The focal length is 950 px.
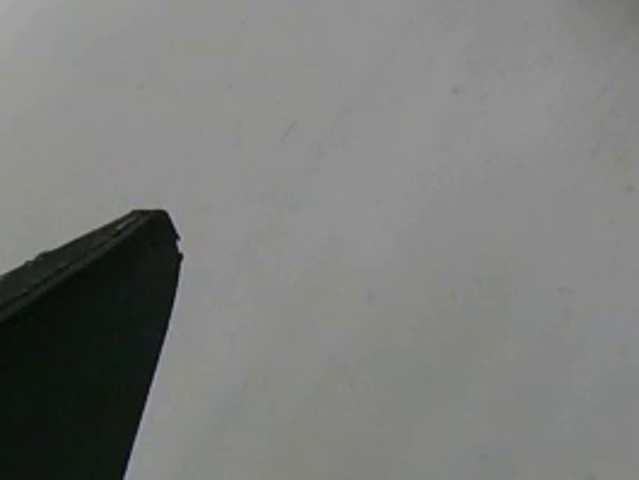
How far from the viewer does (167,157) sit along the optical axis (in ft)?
1.50

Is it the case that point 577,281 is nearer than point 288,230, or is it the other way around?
point 577,281

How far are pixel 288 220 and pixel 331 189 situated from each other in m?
0.02

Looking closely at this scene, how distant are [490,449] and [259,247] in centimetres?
13.6

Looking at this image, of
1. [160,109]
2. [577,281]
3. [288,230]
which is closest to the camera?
[577,281]

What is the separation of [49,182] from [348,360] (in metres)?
0.20

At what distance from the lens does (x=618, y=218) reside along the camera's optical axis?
12.80 inches

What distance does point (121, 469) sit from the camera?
0.14m

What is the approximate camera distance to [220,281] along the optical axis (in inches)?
16.74

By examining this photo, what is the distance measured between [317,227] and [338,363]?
0.187ft

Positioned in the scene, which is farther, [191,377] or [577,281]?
[191,377]

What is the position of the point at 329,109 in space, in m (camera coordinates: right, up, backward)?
(0.004, 0.056, -0.409)

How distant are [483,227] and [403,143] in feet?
0.17

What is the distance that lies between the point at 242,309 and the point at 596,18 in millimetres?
190

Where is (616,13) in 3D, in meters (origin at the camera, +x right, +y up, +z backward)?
(0.111, 0.085, -0.339)

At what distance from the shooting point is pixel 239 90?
0.44 meters

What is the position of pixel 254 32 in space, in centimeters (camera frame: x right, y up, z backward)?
(-3.0, 9.6, -44.3)

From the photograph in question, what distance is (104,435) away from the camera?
135 millimetres

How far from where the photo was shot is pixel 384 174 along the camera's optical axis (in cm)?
38.6

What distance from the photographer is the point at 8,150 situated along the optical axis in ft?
1.72

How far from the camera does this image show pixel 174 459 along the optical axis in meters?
0.42

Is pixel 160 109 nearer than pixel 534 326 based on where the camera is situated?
No

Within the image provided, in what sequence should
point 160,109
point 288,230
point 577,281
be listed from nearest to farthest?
1. point 577,281
2. point 288,230
3. point 160,109
